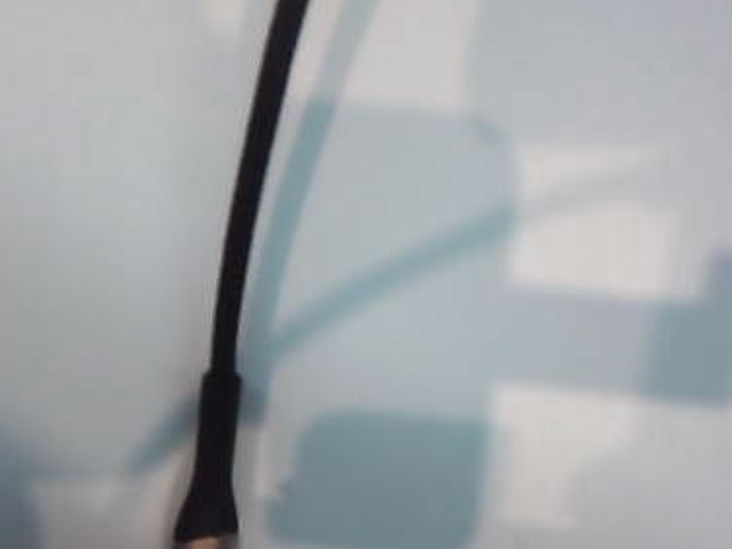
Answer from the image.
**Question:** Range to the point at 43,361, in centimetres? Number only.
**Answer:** 12.8

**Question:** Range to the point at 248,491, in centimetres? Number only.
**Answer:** 13.2

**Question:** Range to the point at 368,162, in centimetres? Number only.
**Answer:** 11.7

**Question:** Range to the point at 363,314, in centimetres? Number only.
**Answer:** 12.3

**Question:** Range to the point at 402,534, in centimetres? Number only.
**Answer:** 13.3

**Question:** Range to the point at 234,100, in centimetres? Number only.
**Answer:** 11.5

